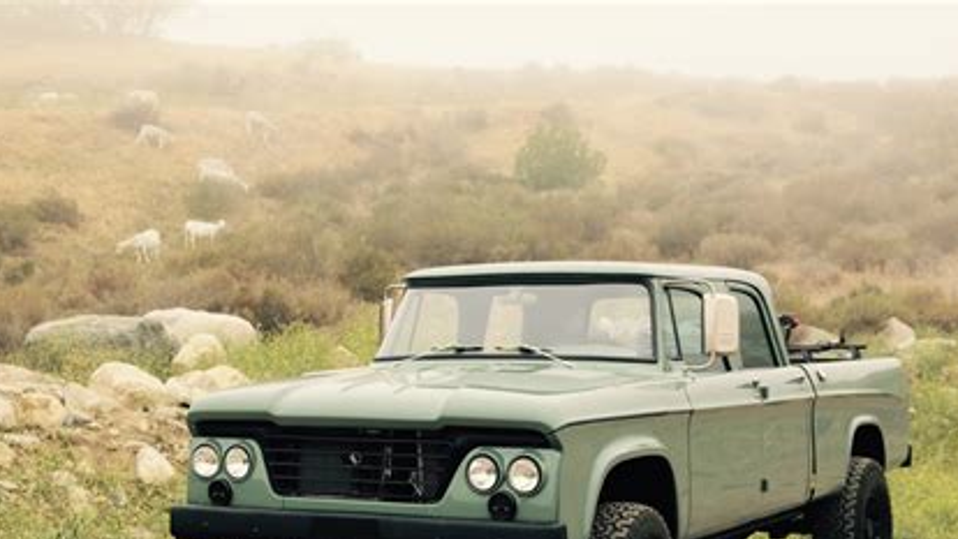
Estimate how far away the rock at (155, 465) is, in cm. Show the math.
Edges: (134, 469), (175, 469)
Actual span: about 29.2 cm
Span in the image = 175 - 134 = 41 px
Focal length: about 1540 px
Depth = focal length * actual span / span in the image = 1540 * 29.2 / 41 = 1096.8 cm
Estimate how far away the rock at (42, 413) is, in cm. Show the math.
Edges: (18, 411), (68, 411)
Actual span: about 37.0 cm
Span in the image = 68 - 18 = 50 px
Depth = focal length * actual span / span in the image = 1540 * 37.0 / 50 = 1139.6 cm
